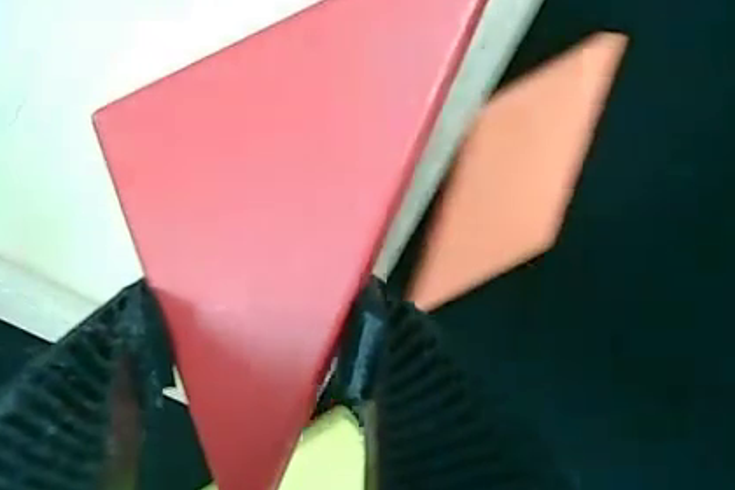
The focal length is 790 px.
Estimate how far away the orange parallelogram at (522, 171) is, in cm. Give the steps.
True size ≈ 2.9 cm
Opposite edges: (459, 147), (573, 191)
Size in the image = sqrt((573 - 459)^2 + (191 - 147)^2) = 122 px
Depth = focal length * true size / size in the image = 790 * 2.9 / 122 = 18.8 cm
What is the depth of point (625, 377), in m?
0.199
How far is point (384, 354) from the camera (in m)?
0.112
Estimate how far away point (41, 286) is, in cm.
19.0
